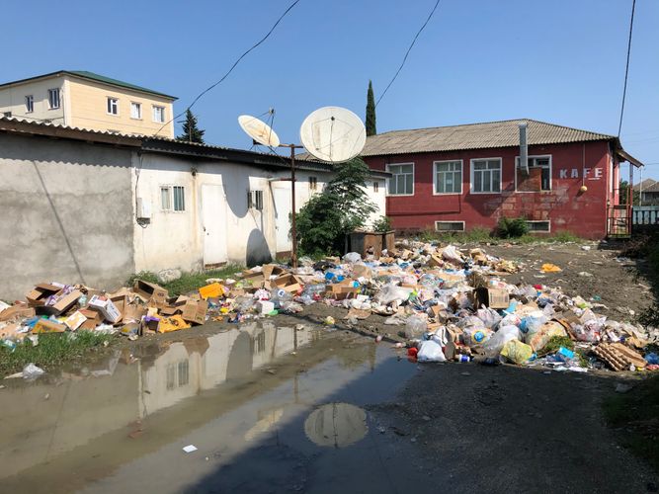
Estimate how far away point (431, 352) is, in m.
6.133
